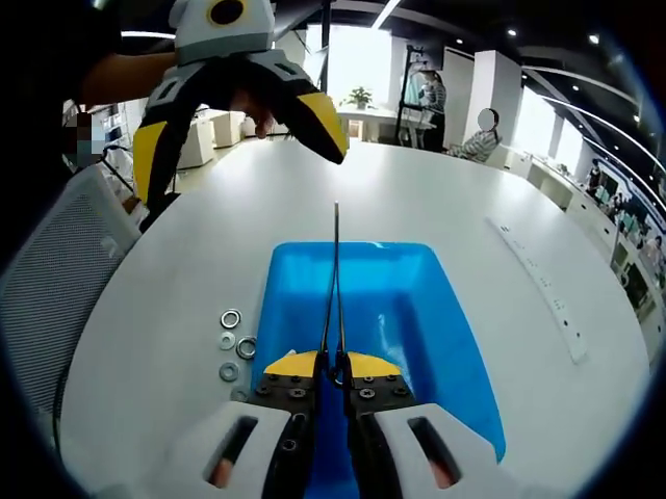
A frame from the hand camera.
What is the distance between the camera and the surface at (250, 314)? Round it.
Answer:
approx. 17 cm
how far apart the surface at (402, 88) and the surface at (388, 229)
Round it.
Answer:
approx. 176 cm
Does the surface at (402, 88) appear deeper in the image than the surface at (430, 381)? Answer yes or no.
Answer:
yes
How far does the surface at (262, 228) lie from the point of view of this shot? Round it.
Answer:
approx. 26 cm
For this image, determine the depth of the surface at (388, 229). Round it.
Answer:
approx. 27 cm
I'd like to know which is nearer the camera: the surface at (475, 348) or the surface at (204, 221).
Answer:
the surface at (475, 348)
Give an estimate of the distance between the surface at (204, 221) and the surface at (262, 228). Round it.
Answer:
approx. 10 cm
